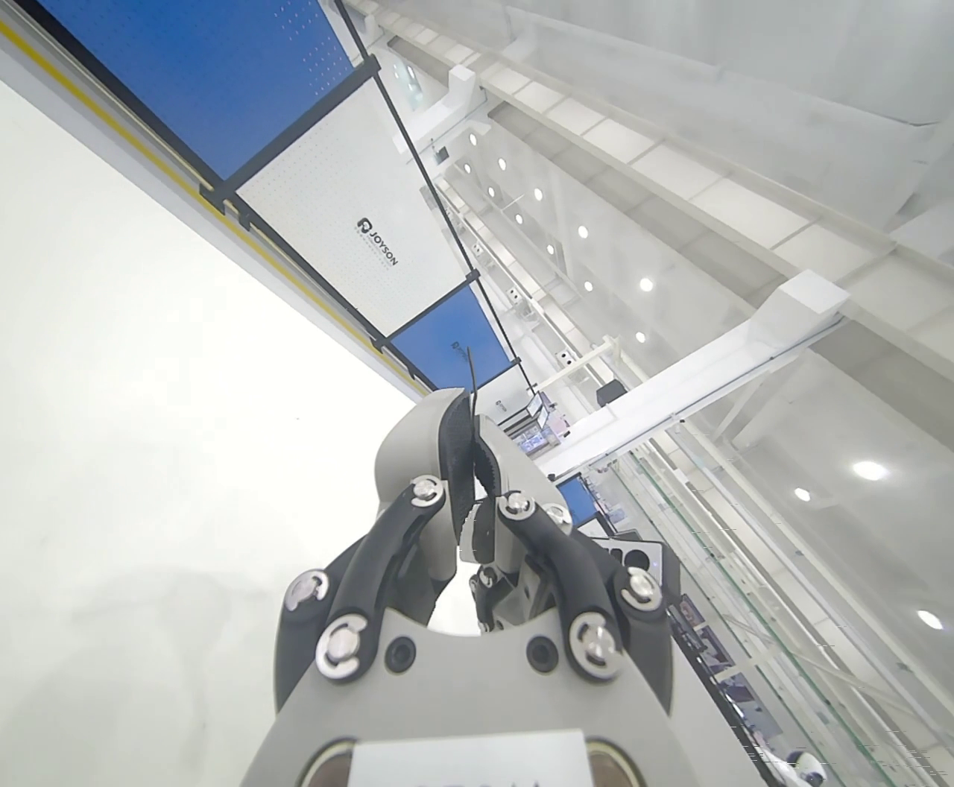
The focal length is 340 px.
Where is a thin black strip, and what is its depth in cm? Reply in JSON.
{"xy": [343, 91], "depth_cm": 150.1}
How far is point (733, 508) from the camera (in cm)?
499.6
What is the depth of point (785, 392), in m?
3.528
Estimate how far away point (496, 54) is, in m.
4.612
